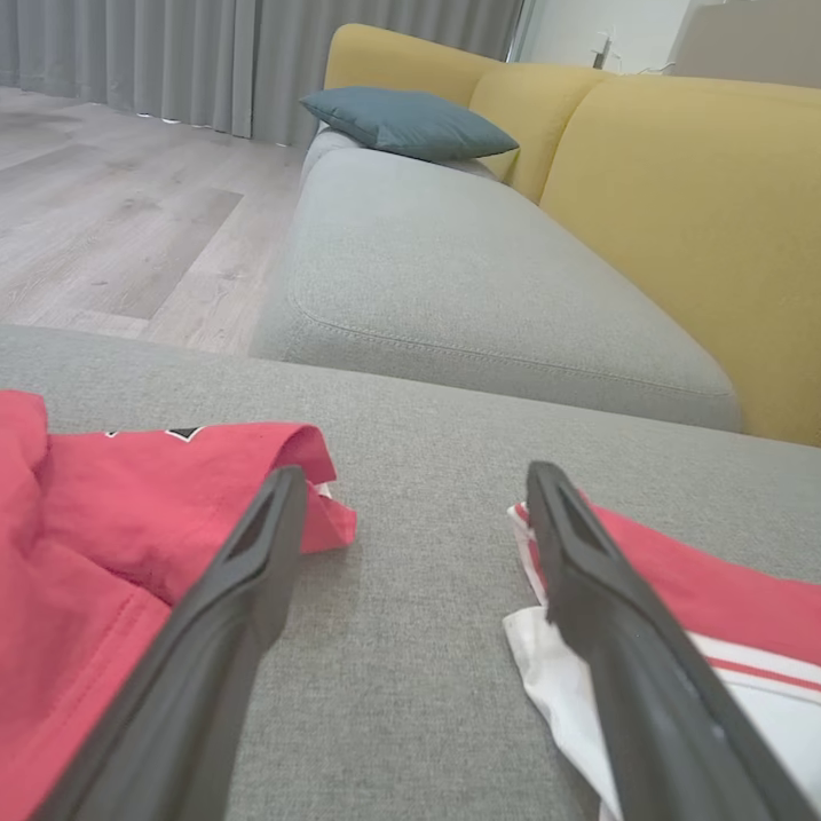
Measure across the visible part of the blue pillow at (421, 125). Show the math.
Physical size ≈ 65.2 cm
Edge pixels: (303, 99), (516, 146)
Size in pixels = √((516 − 303)² + (146 − 99)²) = 218 px
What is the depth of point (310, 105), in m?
1.652
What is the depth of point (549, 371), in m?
0.581
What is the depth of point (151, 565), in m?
0.181
